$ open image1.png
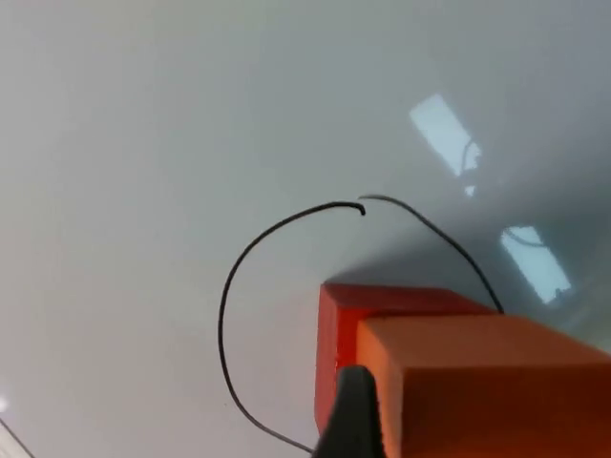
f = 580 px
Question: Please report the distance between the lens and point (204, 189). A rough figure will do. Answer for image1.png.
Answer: approximately 9 inches

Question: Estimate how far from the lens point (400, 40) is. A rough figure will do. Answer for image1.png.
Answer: approximately 9 inches

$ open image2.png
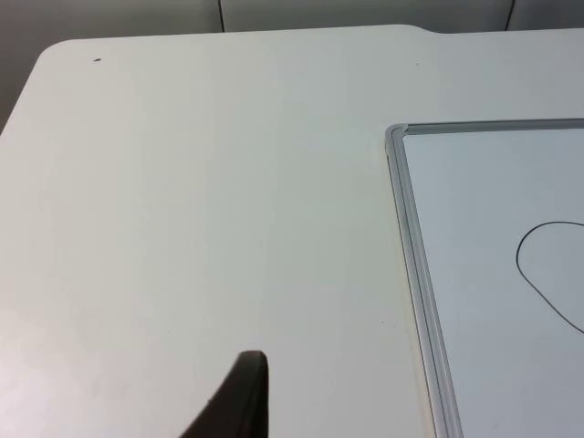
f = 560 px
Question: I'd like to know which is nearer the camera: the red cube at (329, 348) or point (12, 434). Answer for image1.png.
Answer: the red cube at (329, 348)

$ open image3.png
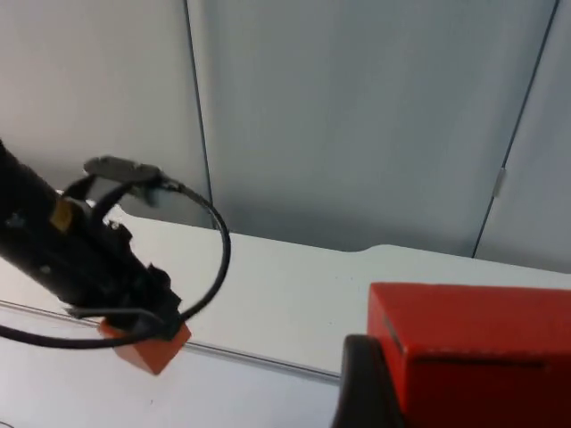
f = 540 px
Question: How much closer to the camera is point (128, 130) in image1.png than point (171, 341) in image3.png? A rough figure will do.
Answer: 10 inches

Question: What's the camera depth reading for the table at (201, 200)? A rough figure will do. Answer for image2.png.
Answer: approximately 21 inches

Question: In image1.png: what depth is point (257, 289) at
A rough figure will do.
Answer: approximately 9 inches

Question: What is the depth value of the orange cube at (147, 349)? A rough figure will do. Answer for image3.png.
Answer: approximately 18 inches

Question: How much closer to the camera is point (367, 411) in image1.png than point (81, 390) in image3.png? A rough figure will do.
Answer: 20 inches

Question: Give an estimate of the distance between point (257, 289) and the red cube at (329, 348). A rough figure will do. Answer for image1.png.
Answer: approximately 2 inches

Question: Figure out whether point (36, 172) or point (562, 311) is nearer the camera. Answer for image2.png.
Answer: point (562, 311)

